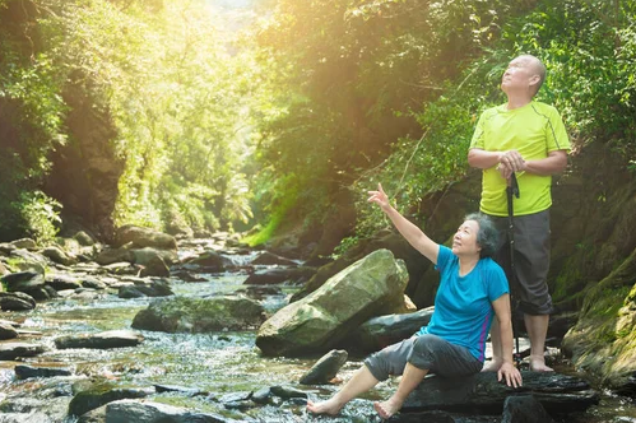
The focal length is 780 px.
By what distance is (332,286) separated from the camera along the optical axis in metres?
8.52

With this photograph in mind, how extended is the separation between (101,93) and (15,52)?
3.69 metres

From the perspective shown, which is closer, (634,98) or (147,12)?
(634,98)

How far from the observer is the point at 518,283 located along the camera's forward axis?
18.4 feet

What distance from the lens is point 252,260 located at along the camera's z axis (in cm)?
2309

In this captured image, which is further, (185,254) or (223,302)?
(185,254)

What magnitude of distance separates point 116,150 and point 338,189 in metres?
9.25

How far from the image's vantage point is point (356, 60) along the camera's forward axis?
1719 cm

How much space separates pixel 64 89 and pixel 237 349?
15784mm

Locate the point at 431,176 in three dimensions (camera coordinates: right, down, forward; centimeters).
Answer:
(162, -50, 1116)

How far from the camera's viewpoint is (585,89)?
783cm

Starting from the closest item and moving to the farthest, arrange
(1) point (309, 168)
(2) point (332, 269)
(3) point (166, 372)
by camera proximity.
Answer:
(3) point (166, 372) < (2) point (332, 269) < (1) point (309, 168)

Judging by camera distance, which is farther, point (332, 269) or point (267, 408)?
point (332, 269)

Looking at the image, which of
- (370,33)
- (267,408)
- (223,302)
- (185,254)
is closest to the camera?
(267,408)

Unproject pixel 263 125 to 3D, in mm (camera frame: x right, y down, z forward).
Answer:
(-1437, -2257, 20616)

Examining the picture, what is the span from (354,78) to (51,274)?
774 centimetres

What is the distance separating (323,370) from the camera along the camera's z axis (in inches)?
257

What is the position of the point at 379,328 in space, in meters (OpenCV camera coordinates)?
(0.64, 1.22, 8.14)

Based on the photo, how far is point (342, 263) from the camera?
1246 cm

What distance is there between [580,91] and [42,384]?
5.86 meters

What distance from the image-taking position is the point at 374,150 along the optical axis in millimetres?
18306

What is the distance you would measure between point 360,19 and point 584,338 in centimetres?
1057

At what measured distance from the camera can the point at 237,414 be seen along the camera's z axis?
5.36 m
